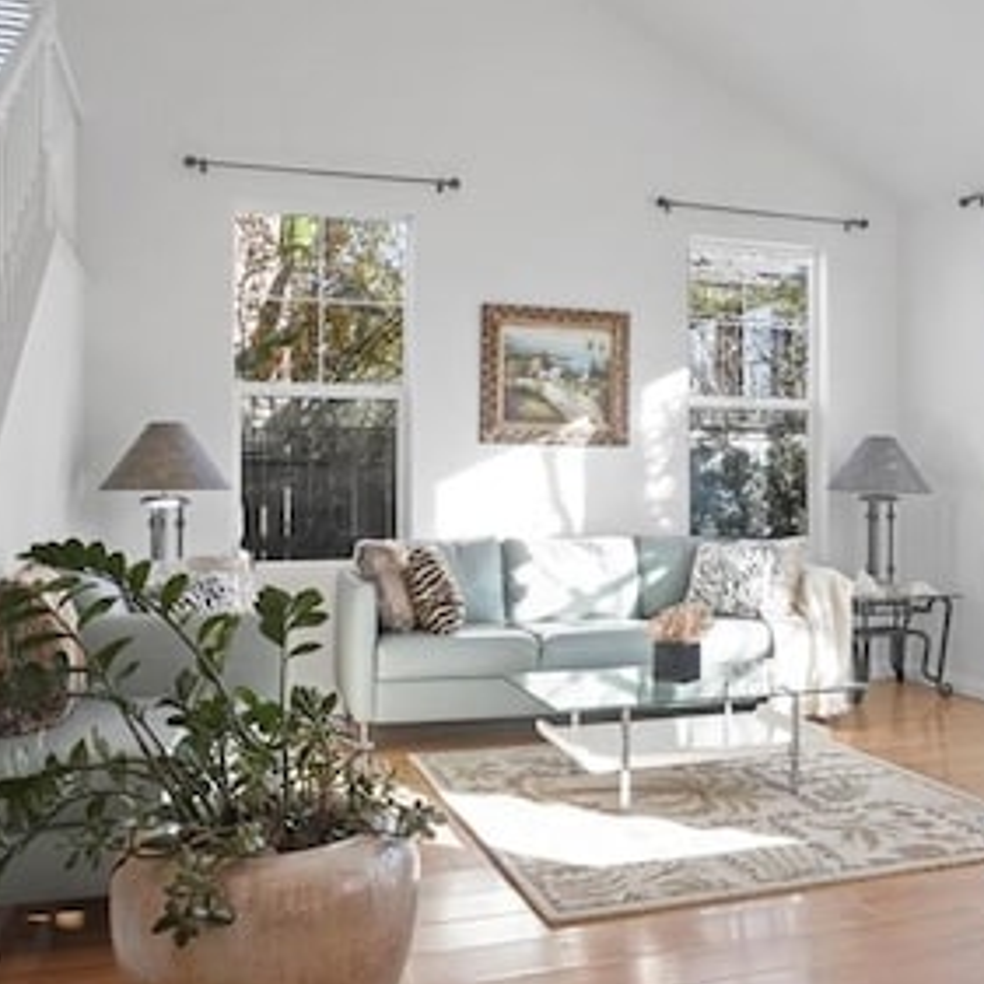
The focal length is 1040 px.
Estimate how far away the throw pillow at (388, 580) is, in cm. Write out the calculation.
Opposite edges: (378, 540), (390, 632)
Actual size ~ 40.7 cm
Apparent size = sqrt((390 - 378)**2 + (632 - 540)**2) = 93 px
Depth = focal length * actual size / apparent size = 1040 * 40.7 / 93 = 455.1 cm
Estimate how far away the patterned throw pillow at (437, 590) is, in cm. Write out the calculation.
Opposite edges: (425, 545), (441, 635)
Actual size ~ 39.8 cm
Apparent size = sqrt((441 - 425)**2 + (635 - 545)**2) = 91 px
Depth = focal length * actual size / apparent size = 1040 * 39.8 / 91 = 454.9 cm
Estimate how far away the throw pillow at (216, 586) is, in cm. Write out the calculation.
Opposite edges: (188, 582), (255, 582)
Actual size ~ 24.3 cm
Apparent size = 255 - 188 = 67 px
Depth = focal length * actual size / apparent size = 1040 * 24.3 / 67 = 377.2 cm
